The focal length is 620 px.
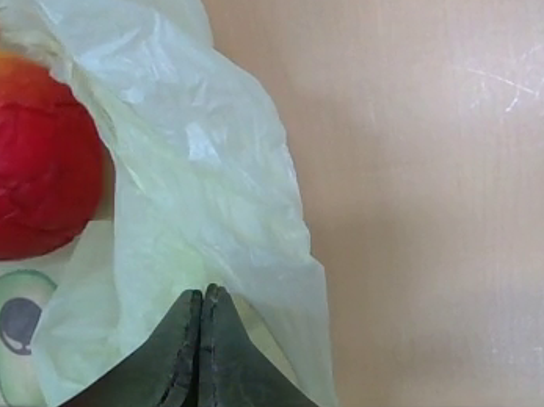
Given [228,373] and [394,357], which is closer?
[228,373]

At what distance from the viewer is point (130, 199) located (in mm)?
159

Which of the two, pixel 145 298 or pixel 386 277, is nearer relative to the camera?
pixel 145 298

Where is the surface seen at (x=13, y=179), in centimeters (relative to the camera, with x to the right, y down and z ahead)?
(-7.2, -0.7, 16.8)

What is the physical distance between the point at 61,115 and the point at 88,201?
0.027 metres

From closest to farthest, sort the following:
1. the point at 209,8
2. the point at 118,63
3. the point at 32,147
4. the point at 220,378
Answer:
the point at 220,378 < the point at 118,63 < the point at 32,147 < the point at 209,8

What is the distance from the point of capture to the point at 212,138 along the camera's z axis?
5.55 inches

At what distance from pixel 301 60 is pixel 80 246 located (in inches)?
3.71

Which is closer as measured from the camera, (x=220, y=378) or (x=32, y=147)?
(x=220, y=378)

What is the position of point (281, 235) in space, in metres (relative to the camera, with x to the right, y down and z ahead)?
(0.002, 0.007, 0.144)

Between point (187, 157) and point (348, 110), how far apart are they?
69 mm

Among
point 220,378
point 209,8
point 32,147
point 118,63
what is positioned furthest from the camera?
point 209,8

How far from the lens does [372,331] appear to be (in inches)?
7.69

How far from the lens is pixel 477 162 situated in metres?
0.187

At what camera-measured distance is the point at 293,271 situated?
14.3 centimetres

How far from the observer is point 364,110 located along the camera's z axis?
0.193 m

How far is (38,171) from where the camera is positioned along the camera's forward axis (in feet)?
0.562

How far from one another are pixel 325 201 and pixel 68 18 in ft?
0.309

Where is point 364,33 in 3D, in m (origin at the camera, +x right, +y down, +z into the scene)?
(0.028, -0.052, 0.193)

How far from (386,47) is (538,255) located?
7.6 cm

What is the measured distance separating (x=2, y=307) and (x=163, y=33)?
14.1cm

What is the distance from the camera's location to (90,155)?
18.3 cm

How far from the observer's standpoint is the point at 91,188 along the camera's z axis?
186 millimetres
